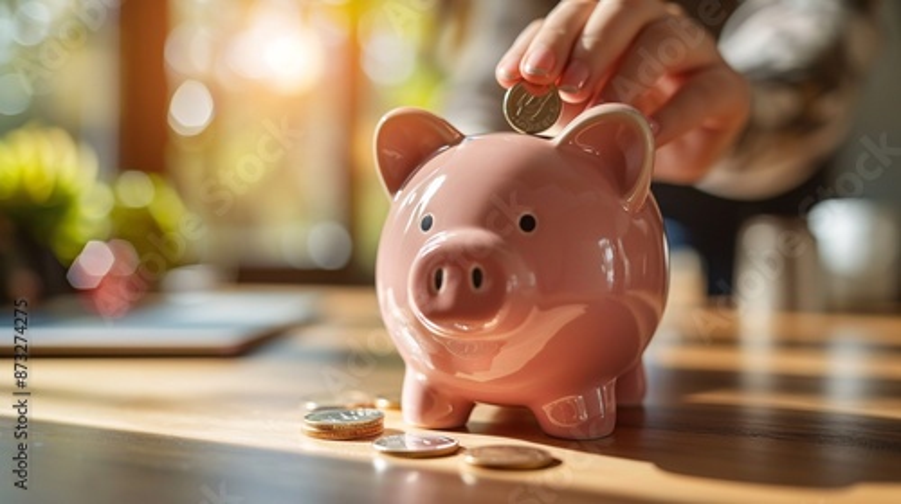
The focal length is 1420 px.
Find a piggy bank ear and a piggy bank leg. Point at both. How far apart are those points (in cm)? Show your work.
Piggy bank ear: at (615, 146), depth ≈ 49.6 cm
Piggy bank leg: at (579, 413), depth ≈ 49.2 cm
Difference across the image ≈ 9.4 cm
Depth difference = 49.6 - 49.2 = 0.4 cm
Distance = √(difference across the image² + depth difference²) = √(9.4² + 0.4²) = 9.4 cm
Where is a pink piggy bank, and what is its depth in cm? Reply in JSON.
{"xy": [519, 267], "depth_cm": 46.7}
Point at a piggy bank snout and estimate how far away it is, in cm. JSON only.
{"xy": [462, 279], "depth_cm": 46.0}
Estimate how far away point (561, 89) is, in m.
0.52
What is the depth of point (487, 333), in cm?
47.0
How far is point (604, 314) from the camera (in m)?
0.48
